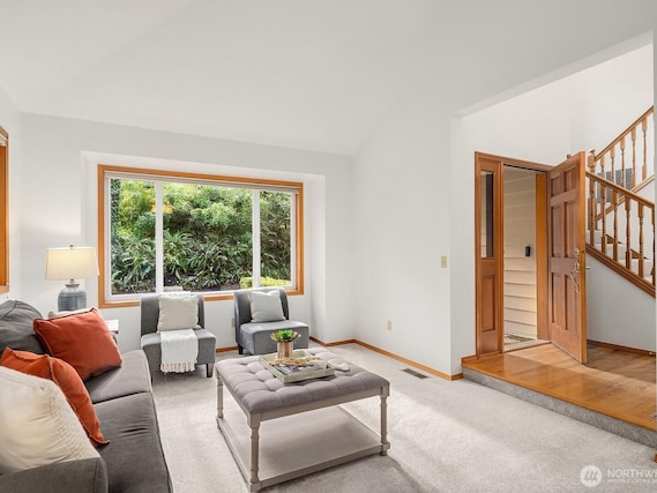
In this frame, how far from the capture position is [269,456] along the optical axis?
88.1 inches

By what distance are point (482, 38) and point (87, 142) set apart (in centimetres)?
367

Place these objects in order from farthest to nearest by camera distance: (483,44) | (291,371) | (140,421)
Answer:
(483,44) > (291,371) > (140,421)

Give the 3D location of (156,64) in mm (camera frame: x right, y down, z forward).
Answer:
(-1436, -1520, 3164)

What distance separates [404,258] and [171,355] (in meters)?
2.52

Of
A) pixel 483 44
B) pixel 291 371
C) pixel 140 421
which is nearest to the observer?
pixel 140 421

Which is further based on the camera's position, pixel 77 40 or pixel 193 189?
pixel 193 189

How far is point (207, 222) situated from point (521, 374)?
3715mm

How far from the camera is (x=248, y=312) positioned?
4.42 m

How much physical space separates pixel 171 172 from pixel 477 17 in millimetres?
3438

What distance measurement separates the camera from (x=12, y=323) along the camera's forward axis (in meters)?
2.06

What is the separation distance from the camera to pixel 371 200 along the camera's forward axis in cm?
475

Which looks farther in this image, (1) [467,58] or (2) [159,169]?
(2) [159,169]

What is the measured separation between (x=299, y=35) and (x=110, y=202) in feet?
8.74

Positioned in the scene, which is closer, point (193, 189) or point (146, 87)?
point (146, 87)

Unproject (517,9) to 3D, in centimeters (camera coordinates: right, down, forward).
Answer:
(148, -185, 305)

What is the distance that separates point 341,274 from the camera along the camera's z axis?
16.4 ft

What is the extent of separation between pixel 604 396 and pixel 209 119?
13.5ft

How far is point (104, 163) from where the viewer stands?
3980 mm

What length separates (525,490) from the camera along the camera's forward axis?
6.52 feet

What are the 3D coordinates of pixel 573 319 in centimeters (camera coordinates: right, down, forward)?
(242, 72, 389)

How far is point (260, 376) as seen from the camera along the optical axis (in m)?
2.36

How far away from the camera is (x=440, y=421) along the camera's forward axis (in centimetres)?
274
